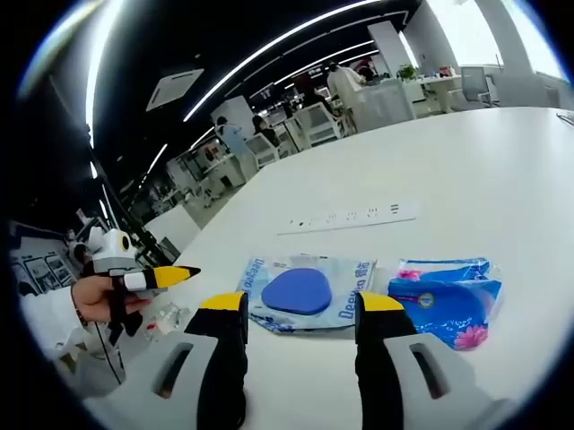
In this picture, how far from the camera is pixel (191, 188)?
around 454.6 centimeters
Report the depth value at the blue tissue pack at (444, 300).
around 13.4 centimeters
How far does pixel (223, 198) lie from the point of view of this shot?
around 401.1 centimeters
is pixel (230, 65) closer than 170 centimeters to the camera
no
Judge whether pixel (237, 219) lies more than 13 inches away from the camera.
yes
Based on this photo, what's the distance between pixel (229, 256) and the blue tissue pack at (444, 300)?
around 45.0 centimeters
